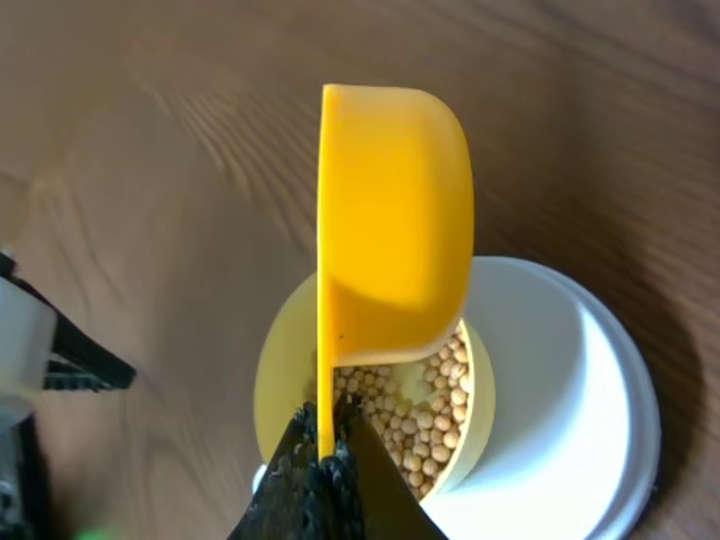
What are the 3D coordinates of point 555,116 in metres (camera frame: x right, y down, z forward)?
(0.109, -0.087, 0.298)

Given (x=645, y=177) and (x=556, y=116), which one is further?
(x=556, y=116)

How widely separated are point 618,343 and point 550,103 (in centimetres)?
15.2

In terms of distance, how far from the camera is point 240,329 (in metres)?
0.40

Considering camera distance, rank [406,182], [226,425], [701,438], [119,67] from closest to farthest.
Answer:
[406,182]
[701,438]
[226,425]
[119,67]

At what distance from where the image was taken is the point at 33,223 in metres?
0.78

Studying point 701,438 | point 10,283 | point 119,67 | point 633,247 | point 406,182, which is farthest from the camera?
point 119,67

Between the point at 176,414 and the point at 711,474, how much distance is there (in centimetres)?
36.1

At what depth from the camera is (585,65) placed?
0.30 m

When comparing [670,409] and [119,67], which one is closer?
[670,409]

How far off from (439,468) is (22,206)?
865 millimetres

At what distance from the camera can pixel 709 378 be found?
0.725ft

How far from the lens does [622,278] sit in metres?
0.25

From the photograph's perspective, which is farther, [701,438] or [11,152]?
[11,152]

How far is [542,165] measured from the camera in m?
0.29

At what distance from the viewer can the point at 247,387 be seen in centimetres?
37.9

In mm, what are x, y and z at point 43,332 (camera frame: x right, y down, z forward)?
(-99, 20, 151)

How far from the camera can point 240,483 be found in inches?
13.95

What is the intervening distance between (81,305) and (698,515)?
0.60 m

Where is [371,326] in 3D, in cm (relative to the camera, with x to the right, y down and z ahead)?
(0.2, 1.1, 9.8)

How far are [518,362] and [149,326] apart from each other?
37.8 cm

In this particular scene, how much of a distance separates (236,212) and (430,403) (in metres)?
0.28

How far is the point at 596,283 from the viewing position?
0.847 feet
